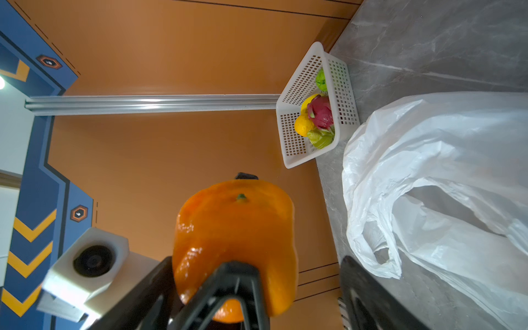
Seen from the wrist camera, the white plastic bag at <450, 141> is offset from the fingertips by 0.204 m right.
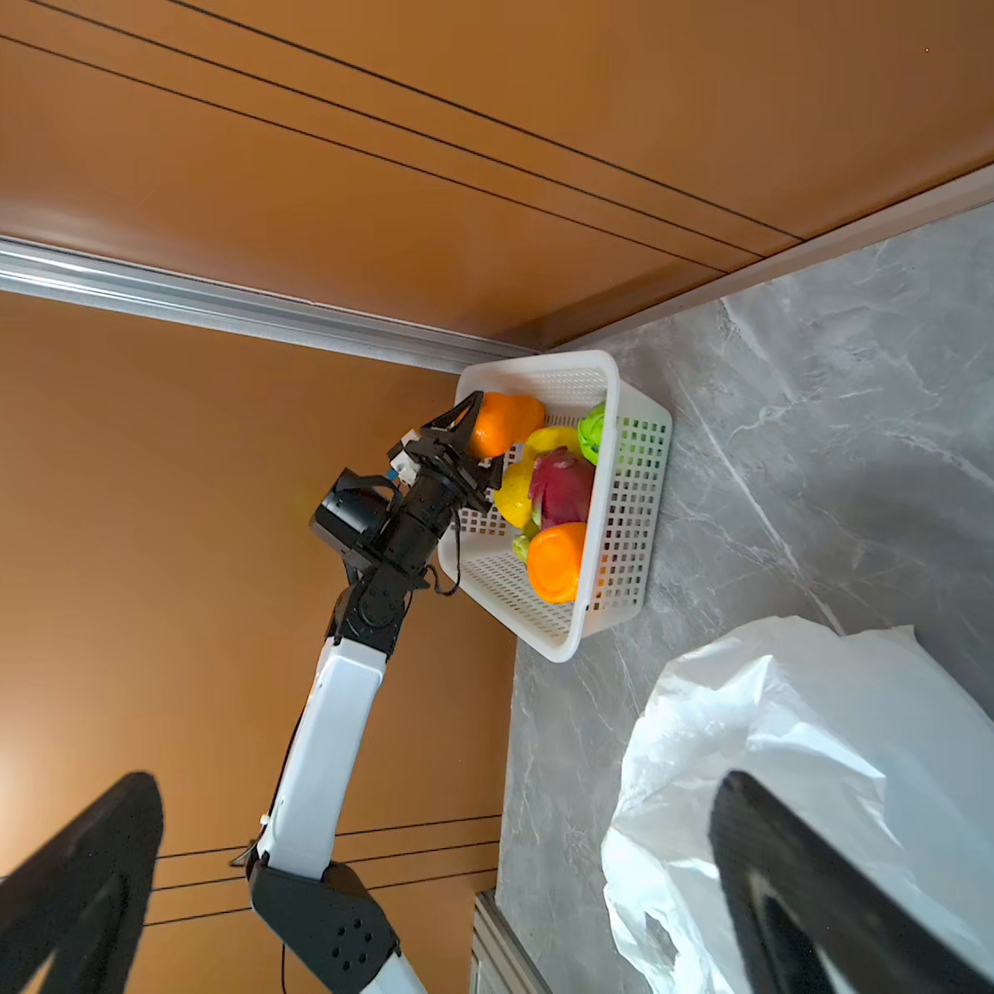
Seen from the wrist camera, the white plastic bag at <846, 722> is offset from the fingertips by 0.186 m right.
